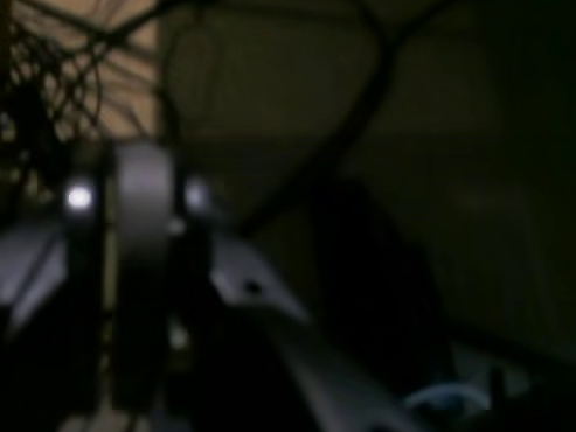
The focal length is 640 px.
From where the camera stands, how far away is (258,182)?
84.2 cm

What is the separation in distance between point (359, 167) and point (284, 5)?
0.954 ft

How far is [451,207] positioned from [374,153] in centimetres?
11.4

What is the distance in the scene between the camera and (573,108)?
2.977ft

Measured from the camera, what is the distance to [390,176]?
854 mm

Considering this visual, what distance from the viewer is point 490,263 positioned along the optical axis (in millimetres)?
807

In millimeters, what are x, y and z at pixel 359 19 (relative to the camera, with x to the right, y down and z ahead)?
(92, -279, 967)

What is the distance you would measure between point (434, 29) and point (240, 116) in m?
0.295

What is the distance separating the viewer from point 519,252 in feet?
2.668

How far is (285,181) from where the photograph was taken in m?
0.844

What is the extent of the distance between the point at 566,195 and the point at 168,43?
1.805 feet

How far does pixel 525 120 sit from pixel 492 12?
0.181 m

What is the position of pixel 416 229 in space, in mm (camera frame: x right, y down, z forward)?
(144, 17, 822)

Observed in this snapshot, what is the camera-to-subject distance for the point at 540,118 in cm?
89.9

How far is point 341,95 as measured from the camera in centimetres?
90.7

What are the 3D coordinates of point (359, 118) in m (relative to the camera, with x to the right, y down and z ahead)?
(0.085, -0.127, 0.891)

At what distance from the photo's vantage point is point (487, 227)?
0.827 metres
